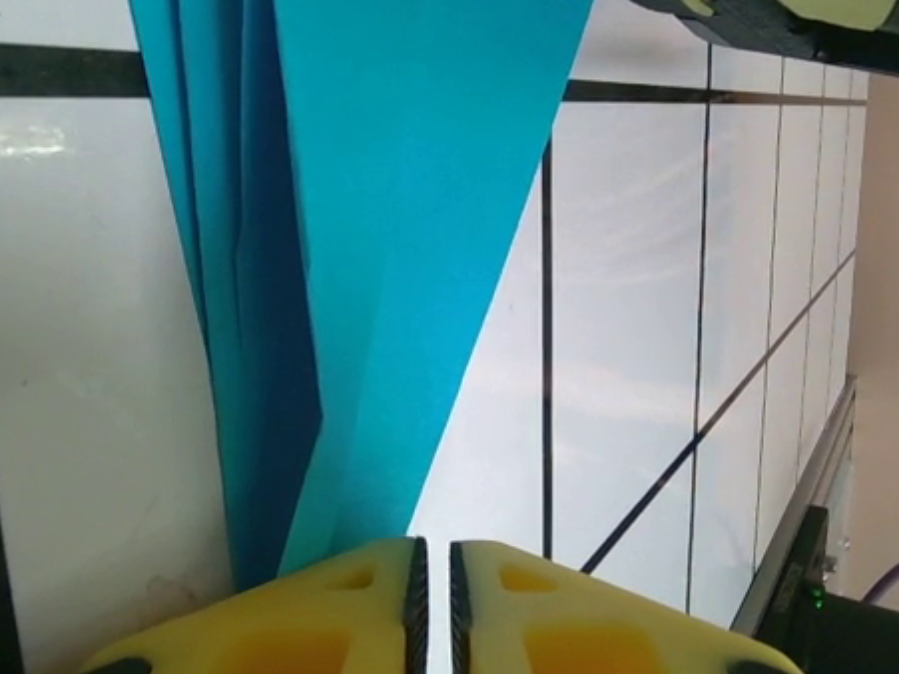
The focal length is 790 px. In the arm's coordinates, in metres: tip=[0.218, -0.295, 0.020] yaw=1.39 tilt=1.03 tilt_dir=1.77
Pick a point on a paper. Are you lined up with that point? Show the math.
Paper: at (391, 164)
Where the gripper would land if lowered vertically: (354, 548)
Error right in the image: about 0.005 m
Error up in the image: about 0.049 m
Image right, in the arm's axes = (cos(yaw), sin(yaw)) = (cos(1.39), sin(1.39)) = (0.180, 0.984)
Image up, in the arm's axes = (-sin(yaw), cos(yaw)) = (-0.984, 0.180)
Move = error right * image right + error up * image up = 0.005 * (0.180, 0.984) + 0.049 * (-0.984, 0.180) = (-0.047, 0.014) m
New position = tip + move = (0.218, -0.295) + (-0.047, 0.014) = (0.171, -0.281) m
Distance to move = sqrt((-0.047)^2 + 0.014^2) = 0.049 m
Lined up (within 0.02 m)? 0.049 >= 0.02, so no
